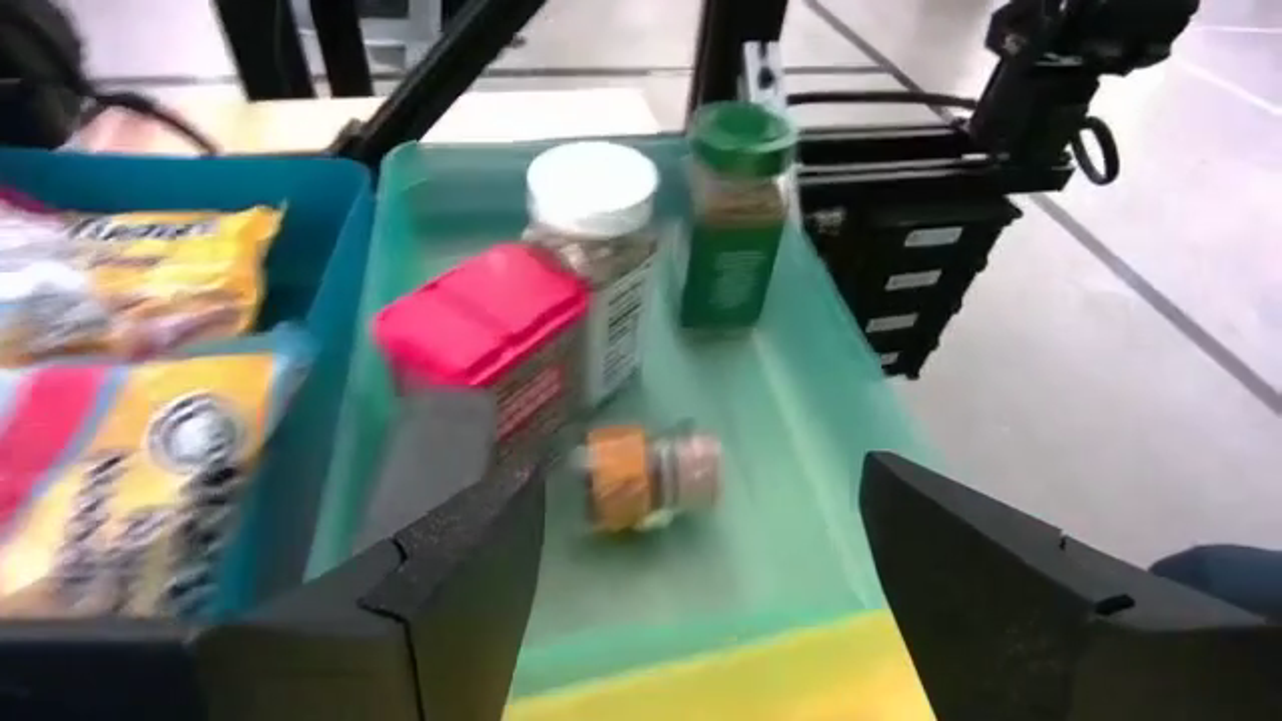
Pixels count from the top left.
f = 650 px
<question>Please estimate how far the white-lidded jar seen at (593, 239) lies from the green-lidded jar seen at (732, 217).</question>
<answer>approx. 75 millimeters</answer>
<question>How far does the camera sit from the pink-lidded tub seen at (481, 329)?</question>
<answer>approx. 211 millimeters</answer>
<question>Can you estimate how wide the green-lidded jar seen at (732, 217) actually is?</question>
<answer>approx. 42 millimeters</answer>
<question>Need depth of the white-lidded jar seen at (593, 239) from the camera.</question>
<answer>approx. 230 millimeters</answer>
<question>Can you see whether the green-lidded jar seen at (732, 217) or the small orange-labelled jar seen at (652, 477) is farther from the camera?</question>
<answer>the green-lidded jar</answer>
<question>What's the physical length of the green-lidded jar seen at (732, 217)?</question>
<answer>approx. 105 millimeters</answer>
